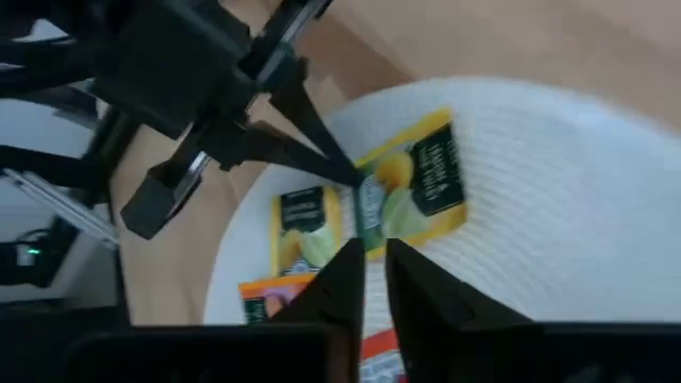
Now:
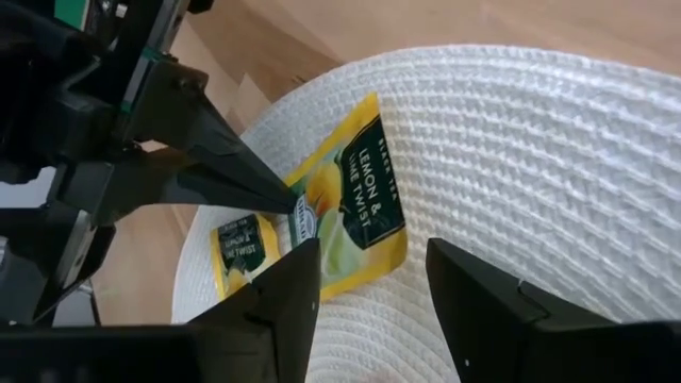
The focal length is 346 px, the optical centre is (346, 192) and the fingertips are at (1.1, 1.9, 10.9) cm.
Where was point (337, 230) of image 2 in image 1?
[404, 202]
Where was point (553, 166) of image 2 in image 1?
[575, 176]
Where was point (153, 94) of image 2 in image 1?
[284, 81]
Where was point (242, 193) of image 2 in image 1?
[324, 164]
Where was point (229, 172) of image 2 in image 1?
[316, 147]
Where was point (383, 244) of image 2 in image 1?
[445, 213]
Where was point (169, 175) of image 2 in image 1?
[279, 140]
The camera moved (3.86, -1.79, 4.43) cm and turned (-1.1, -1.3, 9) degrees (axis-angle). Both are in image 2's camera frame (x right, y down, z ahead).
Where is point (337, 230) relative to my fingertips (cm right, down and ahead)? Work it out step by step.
Match in image 1: (404, 202)
Lens distortion: small
Corrected for the turn = (404, 202) rotated by (1.1, 1.3, -9) degrees = (412, 186)
Shift in x = 412 - 337 = 75 px
Pixels from centre = 412 - 346 = 66 px
Depth = (focal length × move right - pixels from centre × move ahead) / shift = (346 × 3.86 - 66 × 4.43) / 75 = (1335.56 - 292.38) / 75 = 1043.18 / 75 = 13.9 cm
Right of the camera = (x - centre x) × depth / focal length = (337 - 346) × 13.9 / 346 = -0.4 cm
Down from the camera = (y - centre y) × depth / focal length = (230 - 192) × 13.9 / 346 = 1.5 cm
From the fingertips = (right, down, depth) - fingertips = (-0.4, 1.5, 13.9) - (1.1, 1.9, 10.9) = (-1.5, -0.4, 3.0) cm
Between the fingers? no
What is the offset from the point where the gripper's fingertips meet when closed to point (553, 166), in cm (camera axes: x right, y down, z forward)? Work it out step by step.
Match in image 1: (575, 176)
Lens distortion: small
Corrected for the turn = (575, 176) rotated by (1.1, 1.3, -9) degrees = (581, 132)
Shift in y = 132 - 166 = -34 px
Pixels from centre = 132 - 192 = -60 px
Depth = (focal length × move down - pixels from centre × move ahead) / shift = (346 × (-1.79) - (-60) × 4.43) / (-34) = (-619.34 - (-265.8)) / (-34) = -353.54 / (-34) = 10.4 cm
Right of the camera = (x - centre x) × depth / focal length = (553 - 346) × 10.4 / 346 = 6.2 cm
Down from the camera = (y - centre y) × depth / focal length = (166 - 192) × 10.4 / 346 = -0.8 cm
From the fingertips = (right, down, depth) - fingertips = (6.2, -0.8, 10.4) - (1.1, 1.9, 10.9) = (5.1, -2.7, -0.5) cm
Between the fingers? no
